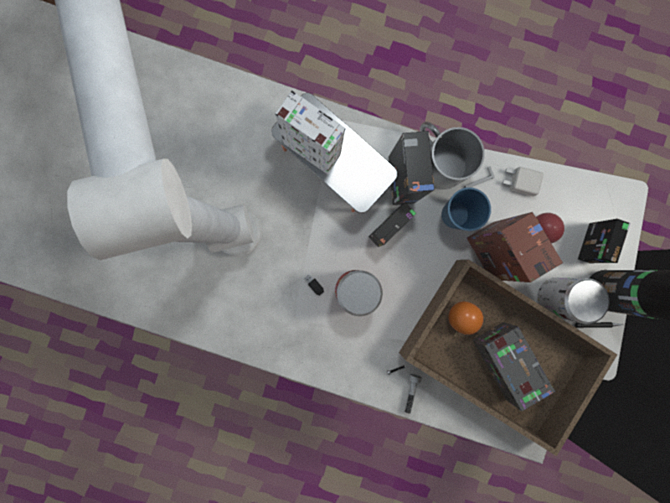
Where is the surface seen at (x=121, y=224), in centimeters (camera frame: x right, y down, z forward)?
(-15.3, -1.9, 35.4)

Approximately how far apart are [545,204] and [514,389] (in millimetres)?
342

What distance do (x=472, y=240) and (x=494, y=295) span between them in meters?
0.114

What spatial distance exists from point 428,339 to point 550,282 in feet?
0.785

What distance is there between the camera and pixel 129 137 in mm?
370

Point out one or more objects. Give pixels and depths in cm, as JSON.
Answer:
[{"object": "plug", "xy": [525, 181], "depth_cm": 89.4}, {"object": "box", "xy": [515, 249], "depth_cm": 74.0}, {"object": "can", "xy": [574, 298], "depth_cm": 80.4}, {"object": "bolt", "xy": [412, 391], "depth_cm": 88.4}]

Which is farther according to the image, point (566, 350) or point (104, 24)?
point (566, 350)

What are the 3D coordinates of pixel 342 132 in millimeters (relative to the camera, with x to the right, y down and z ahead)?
(9, -156, 651)

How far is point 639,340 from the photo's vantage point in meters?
1.167

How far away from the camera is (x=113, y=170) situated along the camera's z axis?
36.2 cm

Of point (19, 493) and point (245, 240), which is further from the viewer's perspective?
point (19, 493)

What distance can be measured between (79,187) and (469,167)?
68.5 cm

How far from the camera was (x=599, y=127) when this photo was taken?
1680 mm

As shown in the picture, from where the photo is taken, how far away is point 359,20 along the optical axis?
1.668 meters

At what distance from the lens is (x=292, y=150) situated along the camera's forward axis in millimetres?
812

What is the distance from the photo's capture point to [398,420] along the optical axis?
163.0 centimetres

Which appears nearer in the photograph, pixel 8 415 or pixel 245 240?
pixel 245 240

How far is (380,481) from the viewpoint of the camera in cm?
162.3
